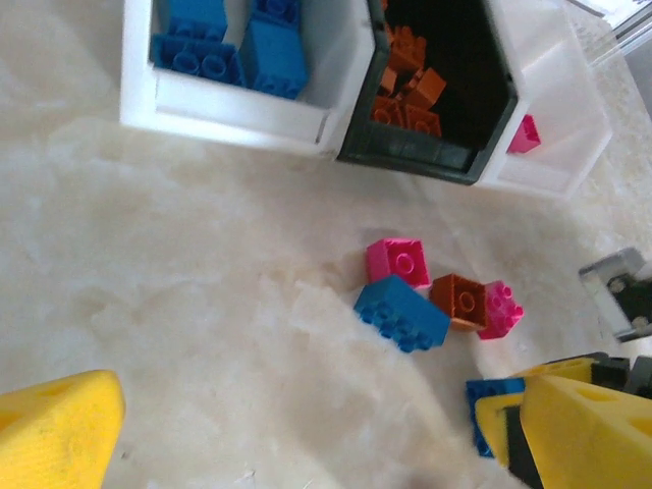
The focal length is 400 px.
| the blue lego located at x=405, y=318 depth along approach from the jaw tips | 118 mm |
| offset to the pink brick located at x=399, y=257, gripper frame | 49 mm to the right, 44 mm down and 156 mm forward |
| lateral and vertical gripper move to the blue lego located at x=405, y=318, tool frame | 47 mm to the right and 64 mm down |
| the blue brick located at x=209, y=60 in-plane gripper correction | 66 mm to the left and 68 mm up |
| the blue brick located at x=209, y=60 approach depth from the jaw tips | 184 mm |
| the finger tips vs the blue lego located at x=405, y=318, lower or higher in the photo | lower |
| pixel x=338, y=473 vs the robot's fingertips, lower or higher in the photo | lower |
